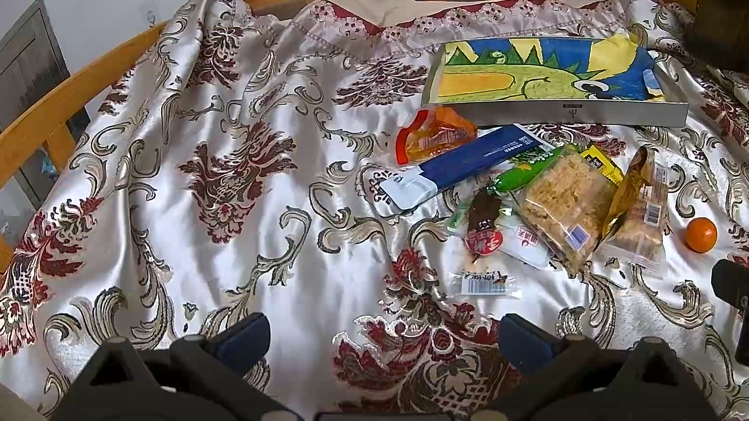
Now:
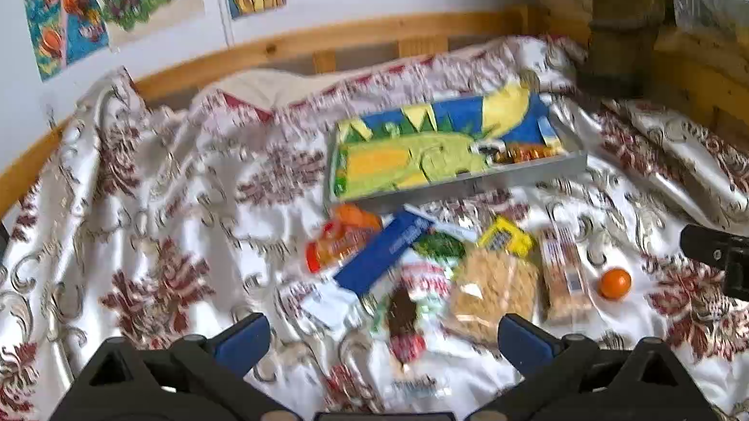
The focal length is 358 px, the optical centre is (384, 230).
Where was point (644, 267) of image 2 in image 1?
[730, 231]
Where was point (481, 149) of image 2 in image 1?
[585, 86]
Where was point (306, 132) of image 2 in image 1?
[412, 50]
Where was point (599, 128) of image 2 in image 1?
[702, 90]
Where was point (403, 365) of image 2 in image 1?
[475, 258]
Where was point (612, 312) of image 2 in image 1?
[693, 263]
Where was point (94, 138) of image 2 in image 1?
[196, 32]
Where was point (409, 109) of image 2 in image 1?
[517, 42]
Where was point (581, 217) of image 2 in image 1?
[675, 167]
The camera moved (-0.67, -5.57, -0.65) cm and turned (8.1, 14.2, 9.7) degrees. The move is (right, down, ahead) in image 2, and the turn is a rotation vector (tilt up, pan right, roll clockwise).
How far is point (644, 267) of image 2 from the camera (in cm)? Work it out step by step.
In image 1: (730, 231)
Lens distortion: too large to triangulate
Depth by eye ≈ 31.5 cm
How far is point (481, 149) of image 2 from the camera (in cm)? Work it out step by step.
In image 1: (585, 86)
Lens distortion: too large to triangulate
Depth by eye ≈ 52.4 cm
